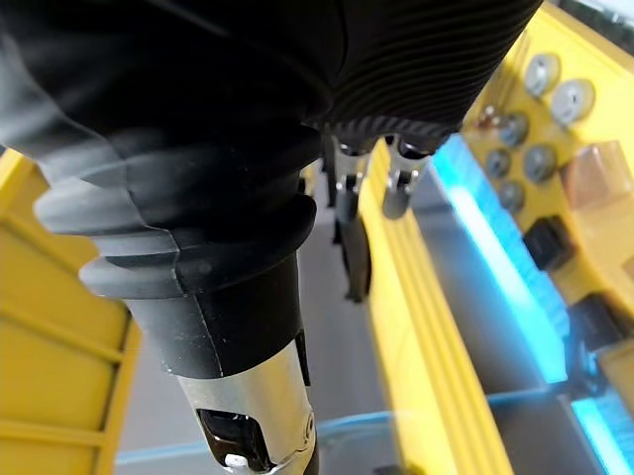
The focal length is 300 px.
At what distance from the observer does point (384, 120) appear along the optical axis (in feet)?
0.300

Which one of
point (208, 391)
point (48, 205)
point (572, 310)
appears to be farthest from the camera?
point (572, 310)

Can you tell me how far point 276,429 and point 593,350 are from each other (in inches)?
32.28

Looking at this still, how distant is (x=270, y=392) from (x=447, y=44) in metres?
0.102

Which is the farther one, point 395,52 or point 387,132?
point 387,132

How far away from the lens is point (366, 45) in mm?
65

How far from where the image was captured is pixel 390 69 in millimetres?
73

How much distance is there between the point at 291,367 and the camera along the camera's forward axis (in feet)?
0.304

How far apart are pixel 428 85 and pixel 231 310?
77 mm

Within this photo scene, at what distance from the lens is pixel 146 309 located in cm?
7.0

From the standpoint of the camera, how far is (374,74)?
0.074 meters

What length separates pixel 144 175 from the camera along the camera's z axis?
0.171 ft

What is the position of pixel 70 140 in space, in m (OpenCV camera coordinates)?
(-0.041, -0.018, 0.051)

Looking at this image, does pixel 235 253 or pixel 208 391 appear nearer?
pixel 235 253

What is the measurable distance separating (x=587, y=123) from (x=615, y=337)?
410 mm

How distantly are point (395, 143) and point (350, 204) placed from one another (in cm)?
5.5

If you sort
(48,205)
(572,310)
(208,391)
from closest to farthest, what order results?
1. (48,205)
2. (208,391)
3. (572,310)

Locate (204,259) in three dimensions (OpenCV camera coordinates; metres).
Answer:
(-0.021, 0.002, 0.061)

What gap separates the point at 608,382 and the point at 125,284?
879 mm

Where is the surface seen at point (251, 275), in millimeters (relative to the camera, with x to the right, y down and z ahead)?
(-13, 6, 66)

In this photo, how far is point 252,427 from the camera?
0.093 meters

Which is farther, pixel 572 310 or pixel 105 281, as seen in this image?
pixel 572 310

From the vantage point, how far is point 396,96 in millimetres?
82
